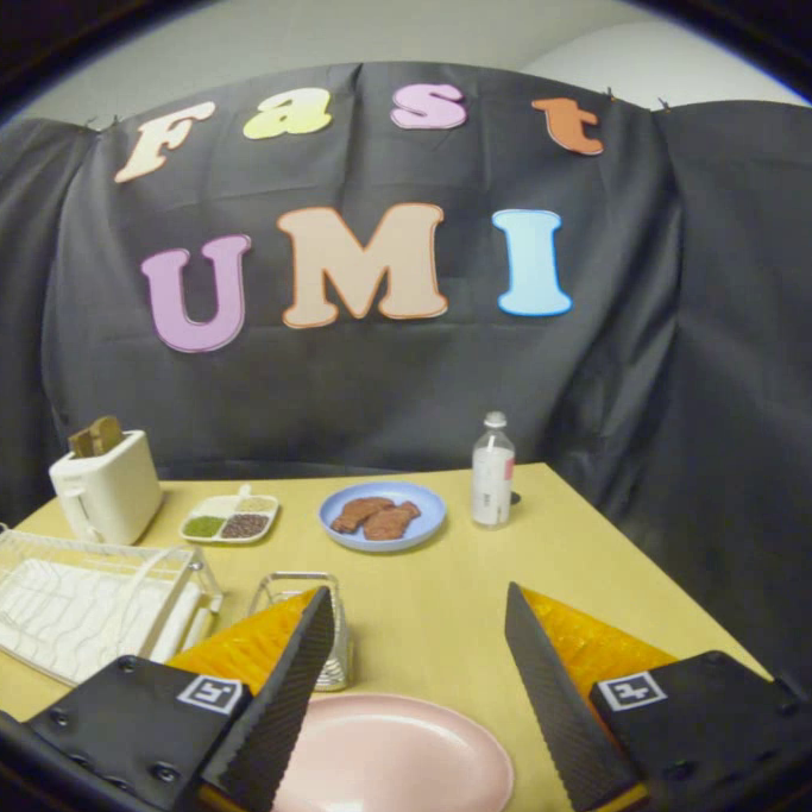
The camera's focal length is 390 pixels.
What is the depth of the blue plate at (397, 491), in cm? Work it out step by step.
True size ≈ 21.1 cm
Edges: (319, 517), (445, 517)
Size in the image = 445 − 319 = 126 px
Depth = focal length × true size ÷ size in the image = 390 × 21.1 ÷ 126 = 65.3 cm
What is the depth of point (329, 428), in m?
0.874
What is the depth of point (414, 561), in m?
0.531
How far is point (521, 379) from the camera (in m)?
0.859
